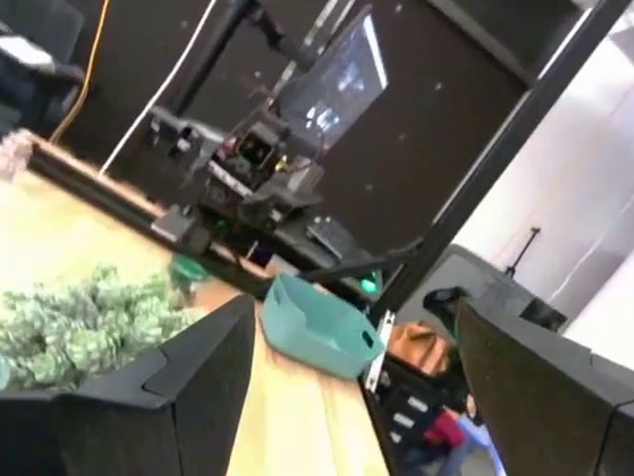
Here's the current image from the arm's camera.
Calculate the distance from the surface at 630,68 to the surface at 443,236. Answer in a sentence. I get 272.1 cm.
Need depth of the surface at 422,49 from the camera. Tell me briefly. 278.7 cm from the camera.
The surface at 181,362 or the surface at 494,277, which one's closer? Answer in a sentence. It looks like the surface at 181,362 is nearer.
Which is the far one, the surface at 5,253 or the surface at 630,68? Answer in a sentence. I'd go with the surface at 630,68.
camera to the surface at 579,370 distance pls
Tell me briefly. Roughly 6.8 cm.
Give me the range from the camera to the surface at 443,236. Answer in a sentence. It's roughly 78.0 cm from the lens.
